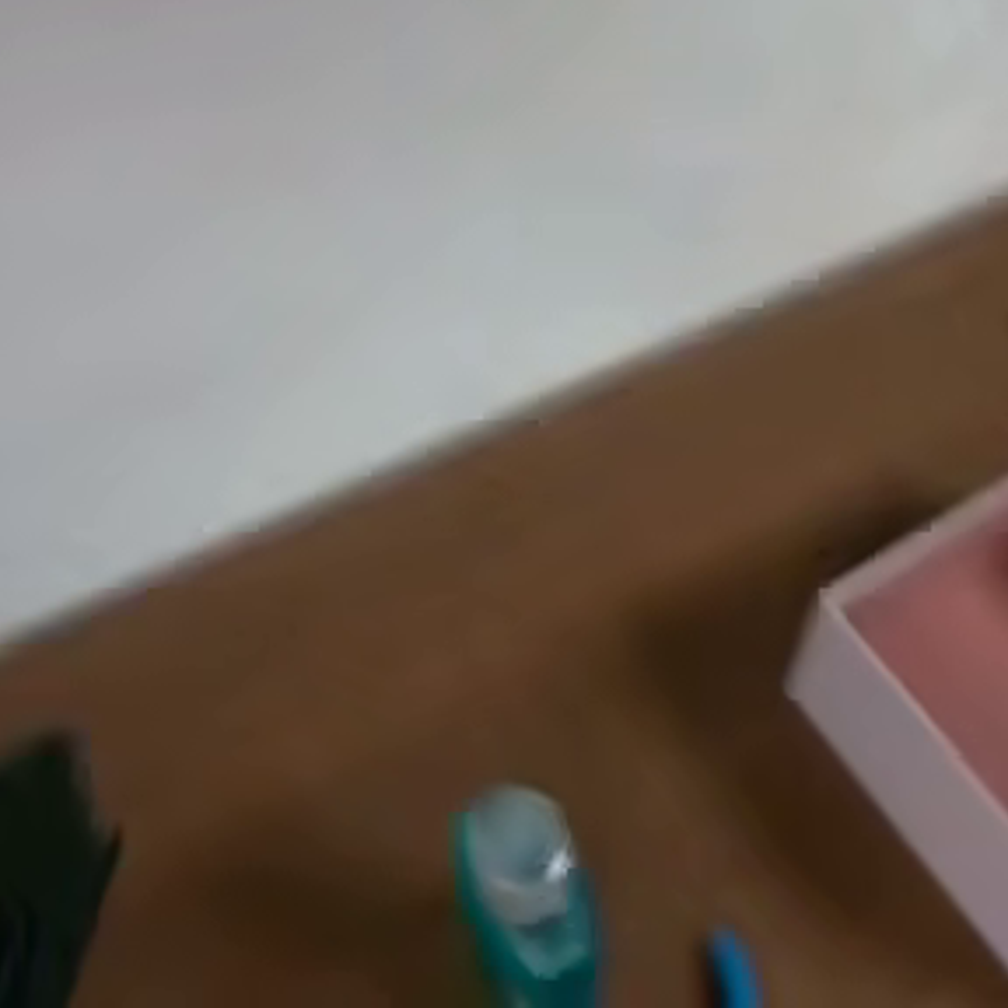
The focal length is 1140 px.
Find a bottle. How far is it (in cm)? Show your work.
Position in the image: (523, 883)
Opposite edges: (468, 916), (590, 885)
Size in pixels = √((590 − 468)² + (916 − 885)²) = 126 px
Actual size ≈ 4.1 cm
Depth = focal length × actual size / size in pixels = 1140 × 4.1 / 126 = 37.1 cm
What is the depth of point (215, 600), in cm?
59.6
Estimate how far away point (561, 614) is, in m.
0.603
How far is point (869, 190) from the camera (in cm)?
76.4
